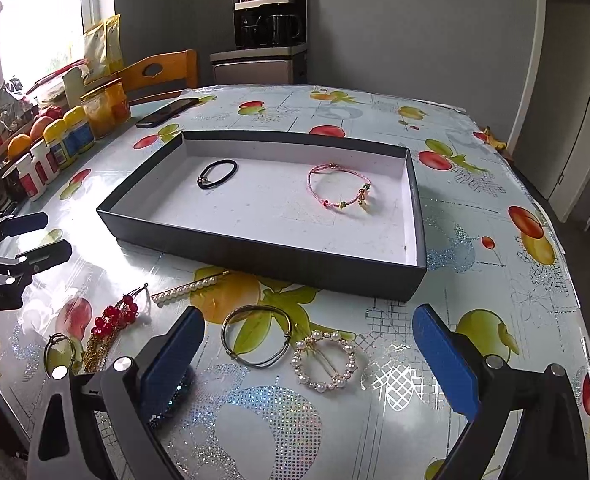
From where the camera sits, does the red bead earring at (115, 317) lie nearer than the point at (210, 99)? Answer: yes
